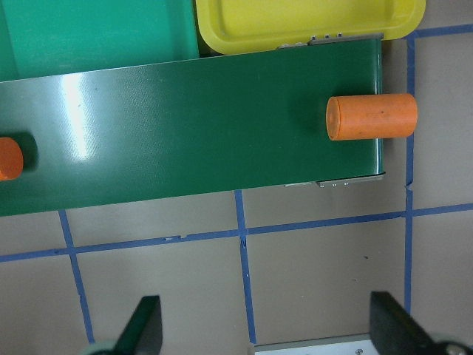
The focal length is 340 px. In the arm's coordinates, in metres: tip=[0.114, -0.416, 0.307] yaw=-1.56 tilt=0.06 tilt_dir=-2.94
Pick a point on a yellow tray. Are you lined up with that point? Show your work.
Yellow tray: pixel (233, 26)
Where the gripper would land: (246, 191)
Offset right in the picture ≈ -0.010 m
Offset up in the picture ≈ 0.196 m
Picture right, in the arm's axes = (cos(yaw), sin(yaw)) = (cos(-1.56), sin(-1.56)) = (0.011, -1.000)
Picture up, in the arm's axes = (-sin(yaw), cos(yaw)) = (1.000, 0.011)
Move = offset right × picture right + offset up × picture up = -0.010 × (0.011, -1.000) + 0.196 × (1.000, 0.011) = (0.196, 0.012) m
Goal = tip + move = (0.114, -0.416) + (0.196, 0.012) = (0.310, -0.404) m
Distance to move = √(0.196² + 0.012²) = 0.196 m
Lined up (within 0.02 m)? 0.196 ≥ 0.02, so no
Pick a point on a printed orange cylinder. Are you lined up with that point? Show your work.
Printed orange cylinder: pixel (386, 115)
Where the gripper would land: (246, 191)
Offset right in the picture ≈ 0.144 m
Offset up in the picture ≈ 0.083 m
Picture right, in the arm's axes = (cos(yaw), sin(yaw)) = (cos(-1.56), sin(-1.56)) = (0.011, -1.000)
Picture up, in the arm's axes = (-sin(yaw), cos(yaw)) = (1.000, 0.011)
Move = offset right × picture right + offset up × picture up = 0.144 × (0.011, -1.000) + 0.083 × (1.000, 0.011) = (0.085, -0.143) m
Goal = tip + move = (0.114, -0.416) + (0.085, -0.143) = (0.199, -0.559) m
Distance to move = √(0.085² + (-0.143)²) = 0.166 m
Lined up (within 0.02 m)? 0.166 ≥ 0.02, so no
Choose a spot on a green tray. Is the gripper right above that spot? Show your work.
Green tray: pixel (49, 37)
Where the gripper would land: (246, 191)
Offset right in the picture ≈ -0.237 m
Offset up in the picture ≈ 0.189 m
Picture right, in the arm's axes = (cos(yaw), sin(yaw)) = (cos(-1.56), sin(-1.56)) = (0.011, -1.000)
Picture up, in the arm's axes = (-sin(yaw), cos(yaw)) = (1.000, 0.011)
Move = offset right × picture right + offset up × picture up = -0.237 × (0.011, -1.000) + 0.189 × (1.000, 0.011) = (0.186, 0.239) m
Goal = tip + move = (0.114, -0.416) + (0.186, 0.239) = (0.300, -0.177) m
Distance to move = √(0.186² + 0.239²) = 0.303 m
Lined up (within 0.02 m)? 0.303 ≥ 0.02, so no
